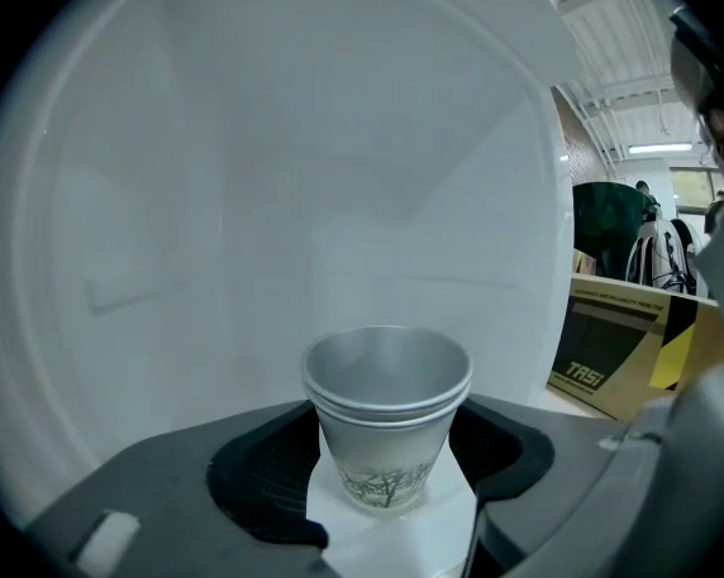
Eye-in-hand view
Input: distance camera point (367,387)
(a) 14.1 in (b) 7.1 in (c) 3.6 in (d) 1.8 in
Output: (c)
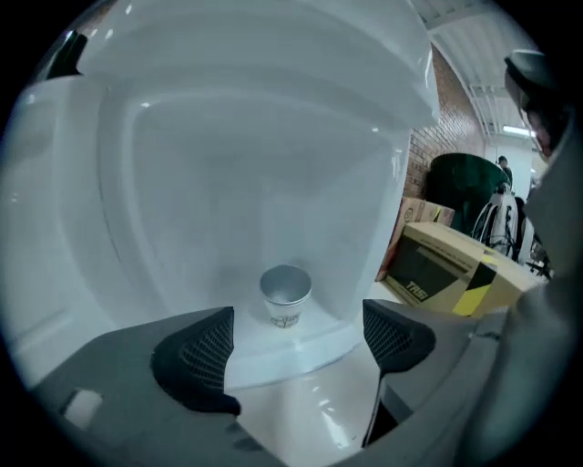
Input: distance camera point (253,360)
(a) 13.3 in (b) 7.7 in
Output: (b)
